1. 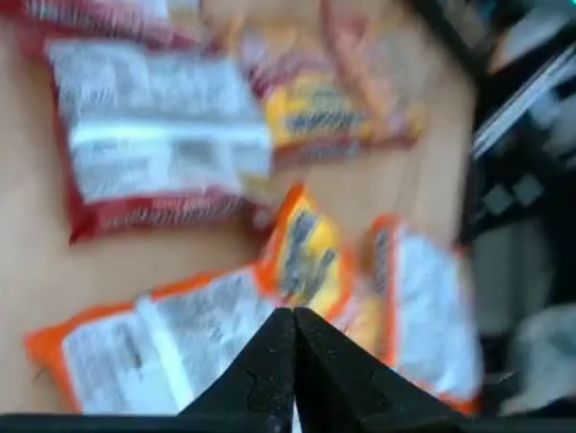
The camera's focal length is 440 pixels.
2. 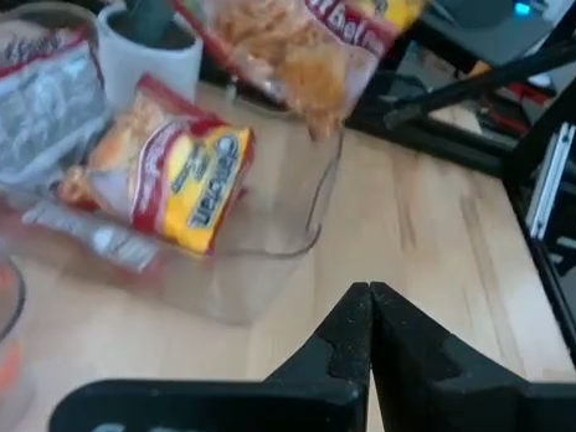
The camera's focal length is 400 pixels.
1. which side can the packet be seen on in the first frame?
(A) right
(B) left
B
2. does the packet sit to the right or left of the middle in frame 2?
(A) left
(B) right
A
